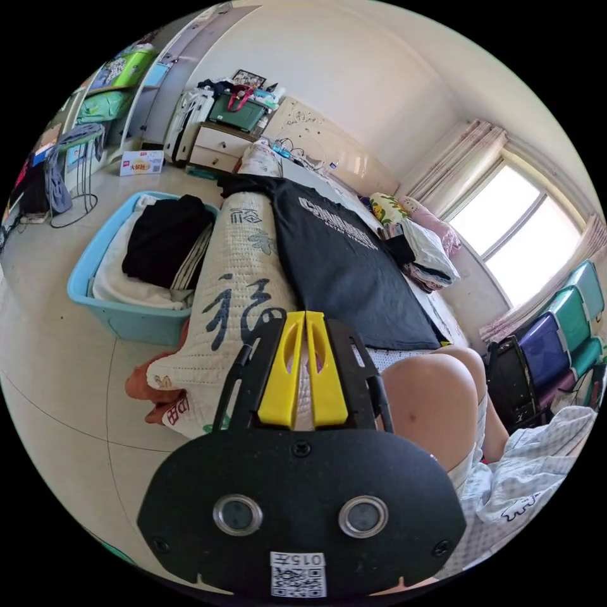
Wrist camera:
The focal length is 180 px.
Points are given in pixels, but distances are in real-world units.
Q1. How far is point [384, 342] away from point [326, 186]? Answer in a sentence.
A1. Measured in 3D, the distance from point [384, 342] to point [326, 186] is 50.8 inches.

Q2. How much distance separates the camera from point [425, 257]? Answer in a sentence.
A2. Point [425, 257] appears at a camera distance of 28.8 inches.

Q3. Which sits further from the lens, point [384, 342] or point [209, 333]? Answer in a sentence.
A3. When point [209, 333] and point [384, 342] are compared by camera distance, the farther is point [384, 342].

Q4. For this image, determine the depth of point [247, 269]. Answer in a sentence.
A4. The camera sees point [247, 269] at a depth of 8.9 inches.

